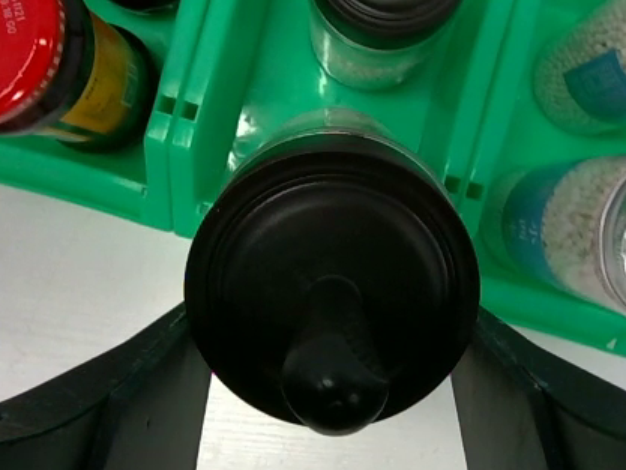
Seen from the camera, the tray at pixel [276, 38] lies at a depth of 313 millimeters.
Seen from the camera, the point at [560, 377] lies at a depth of 89 millimeters.
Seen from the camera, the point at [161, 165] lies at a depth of 253 millimeters.
